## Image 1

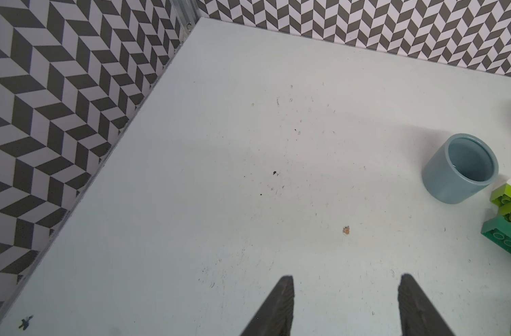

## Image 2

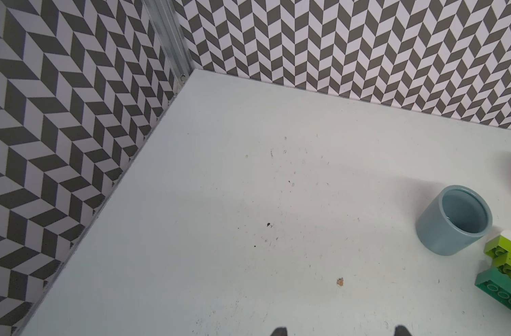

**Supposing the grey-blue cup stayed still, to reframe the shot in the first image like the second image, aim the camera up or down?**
up

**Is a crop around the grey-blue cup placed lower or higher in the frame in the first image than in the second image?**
higher

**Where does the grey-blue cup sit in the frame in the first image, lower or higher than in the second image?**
higher

